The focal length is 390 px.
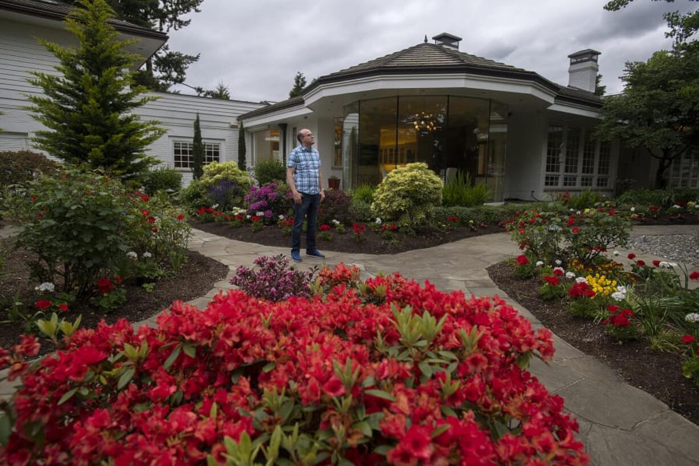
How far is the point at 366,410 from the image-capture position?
0.99m

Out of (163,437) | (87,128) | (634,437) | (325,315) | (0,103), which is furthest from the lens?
(0,103)

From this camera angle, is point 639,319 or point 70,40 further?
point 70,40

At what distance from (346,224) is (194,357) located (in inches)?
252

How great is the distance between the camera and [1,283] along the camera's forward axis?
139 inches

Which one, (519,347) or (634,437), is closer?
(519,347)

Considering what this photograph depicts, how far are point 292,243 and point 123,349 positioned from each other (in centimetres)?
410

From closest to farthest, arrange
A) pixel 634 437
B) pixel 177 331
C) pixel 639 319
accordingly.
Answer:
pixel 177 331, pixel 634 437, pixel 639 319

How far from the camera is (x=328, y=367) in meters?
1.04

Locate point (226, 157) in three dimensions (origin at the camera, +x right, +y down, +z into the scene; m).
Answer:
(-5.72, -3.51, 18.33)

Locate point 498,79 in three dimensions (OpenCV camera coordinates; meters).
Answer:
(3.60, -3.71, 9.51)

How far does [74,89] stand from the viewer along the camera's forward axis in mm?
8281

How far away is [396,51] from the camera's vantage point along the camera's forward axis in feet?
40.8

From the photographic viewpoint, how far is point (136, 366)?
1176 millimetres

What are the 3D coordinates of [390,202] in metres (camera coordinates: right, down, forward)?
(0.75, -0.55, 7.20)

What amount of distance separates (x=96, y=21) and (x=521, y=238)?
9.14 metres

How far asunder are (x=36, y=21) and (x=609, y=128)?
18.1m

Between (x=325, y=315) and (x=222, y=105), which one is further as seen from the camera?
(x=222, y=105)

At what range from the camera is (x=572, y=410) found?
202 cm

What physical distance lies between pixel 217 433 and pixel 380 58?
40.7 feet

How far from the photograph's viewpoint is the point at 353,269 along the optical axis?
7.38 ft

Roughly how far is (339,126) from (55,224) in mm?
11730

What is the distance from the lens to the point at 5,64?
463 inches
